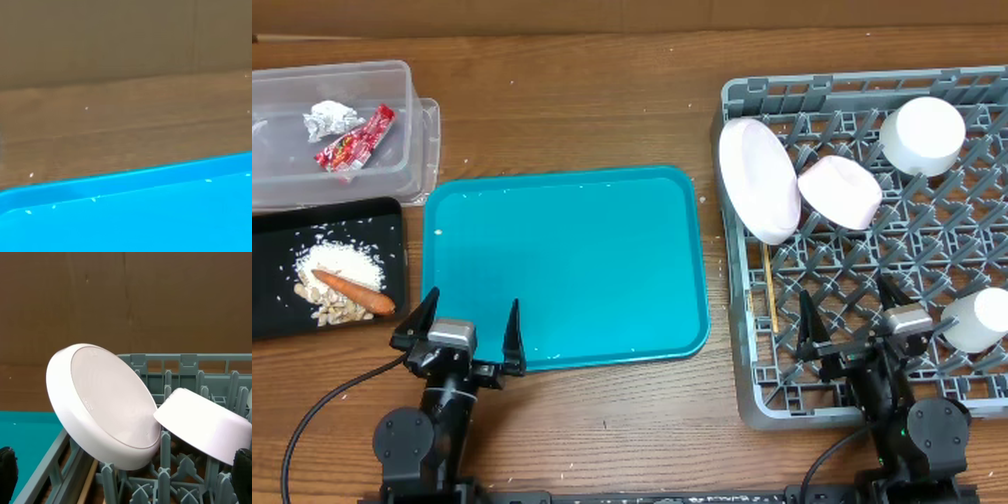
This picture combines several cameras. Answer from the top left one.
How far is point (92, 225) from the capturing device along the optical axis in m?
0.337

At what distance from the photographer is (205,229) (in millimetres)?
326

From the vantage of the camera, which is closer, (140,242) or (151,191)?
(140,242)

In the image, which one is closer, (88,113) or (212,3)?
(88,113)

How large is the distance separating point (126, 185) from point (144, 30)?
1.001 feet

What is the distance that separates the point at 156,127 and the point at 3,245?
0.242 meters

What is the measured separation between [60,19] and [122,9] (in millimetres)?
96

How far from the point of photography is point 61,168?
1.377 ft

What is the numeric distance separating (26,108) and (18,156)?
12.8cm

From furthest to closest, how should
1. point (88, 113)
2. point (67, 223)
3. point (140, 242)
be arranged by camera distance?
point (88, 113) → point (67, 223) → point (140, 242)

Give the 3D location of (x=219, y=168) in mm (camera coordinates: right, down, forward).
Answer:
(98, 44, 390)

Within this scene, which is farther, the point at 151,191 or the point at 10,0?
the point at 10,0

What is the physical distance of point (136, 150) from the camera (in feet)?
1.460

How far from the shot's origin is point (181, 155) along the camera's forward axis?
0.429m

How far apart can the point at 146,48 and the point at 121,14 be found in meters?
0.070

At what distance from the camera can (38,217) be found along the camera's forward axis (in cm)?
34.9

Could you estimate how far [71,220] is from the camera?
344mm

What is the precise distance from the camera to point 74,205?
36.1cm

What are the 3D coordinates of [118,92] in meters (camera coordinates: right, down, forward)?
(-0.012, -0.052, 0.586)

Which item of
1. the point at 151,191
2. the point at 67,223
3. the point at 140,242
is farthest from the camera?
the point at 151,191

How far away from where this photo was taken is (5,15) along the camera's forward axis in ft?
1.838

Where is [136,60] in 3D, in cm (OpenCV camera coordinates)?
(1.7, -10.8, 61.6)

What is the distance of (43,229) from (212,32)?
0.425 meters
